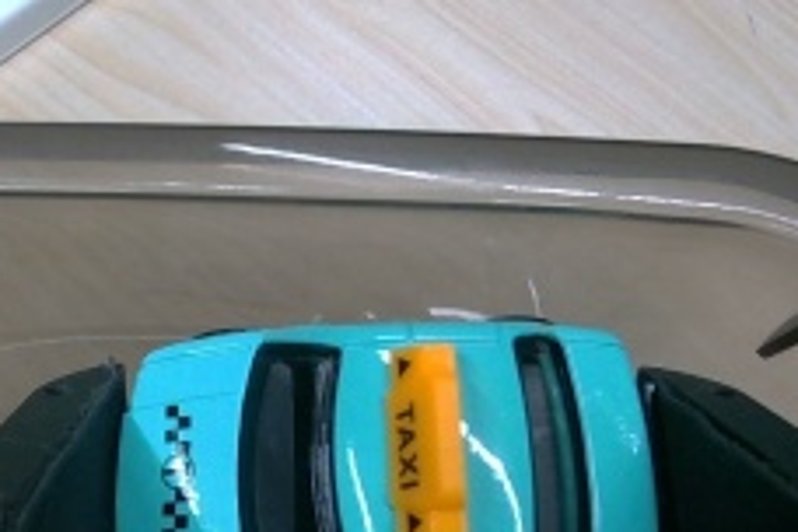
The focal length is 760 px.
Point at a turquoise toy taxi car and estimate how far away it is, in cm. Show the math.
Location: (390, 481)
Edges: (119, 497), (651, 480)
Span in pixels = √((651 − 119)² + (497 − 480)²) = 532 px
True span ≈ 5.7 cm
Distance from the camera = focal length × true span ÷ span in pixels = 760 × 5.7 ÷ 532 = 8.1 cm
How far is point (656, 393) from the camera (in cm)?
8.7
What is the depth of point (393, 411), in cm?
8.0
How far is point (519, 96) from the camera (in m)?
0.239
